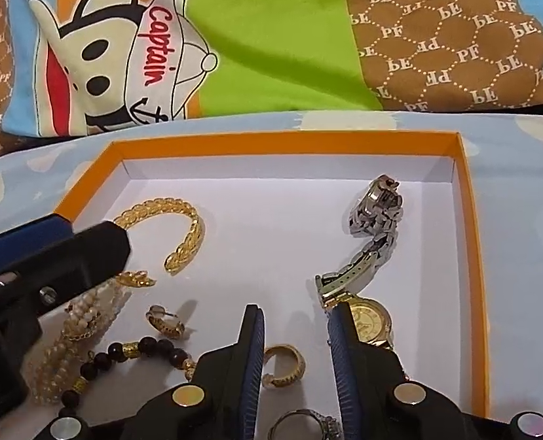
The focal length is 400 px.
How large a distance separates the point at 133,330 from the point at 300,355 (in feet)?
0.258

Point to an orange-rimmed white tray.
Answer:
(475, 249)

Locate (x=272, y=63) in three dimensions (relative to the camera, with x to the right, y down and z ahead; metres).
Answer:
(-0.001, -0.130, 0.321)

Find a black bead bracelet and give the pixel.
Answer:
(134,350)

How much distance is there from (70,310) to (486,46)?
1.019ft

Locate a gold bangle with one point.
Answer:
(176,223)

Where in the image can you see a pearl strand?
(78, 328)

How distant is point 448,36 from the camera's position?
0.262m

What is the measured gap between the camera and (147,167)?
24.9 centimetres

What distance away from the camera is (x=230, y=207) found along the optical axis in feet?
0.715

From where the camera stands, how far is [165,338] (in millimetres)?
167

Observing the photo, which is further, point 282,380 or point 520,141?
point 520,141

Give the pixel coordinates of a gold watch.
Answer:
(367, 320)

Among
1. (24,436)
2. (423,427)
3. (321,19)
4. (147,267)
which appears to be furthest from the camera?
(321,19)

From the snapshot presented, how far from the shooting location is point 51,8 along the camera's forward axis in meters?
0.323

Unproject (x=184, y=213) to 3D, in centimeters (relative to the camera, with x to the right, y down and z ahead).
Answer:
(-4.8, -0.4, 22.0)

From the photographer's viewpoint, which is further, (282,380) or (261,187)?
(261,187)

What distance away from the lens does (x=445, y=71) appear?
259mm

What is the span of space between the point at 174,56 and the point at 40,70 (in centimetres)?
16.8

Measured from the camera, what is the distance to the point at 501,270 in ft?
0.502

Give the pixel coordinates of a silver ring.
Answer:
(302,435)

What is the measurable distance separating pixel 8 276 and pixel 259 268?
0.372 ft

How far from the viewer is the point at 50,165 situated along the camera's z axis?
300 mm
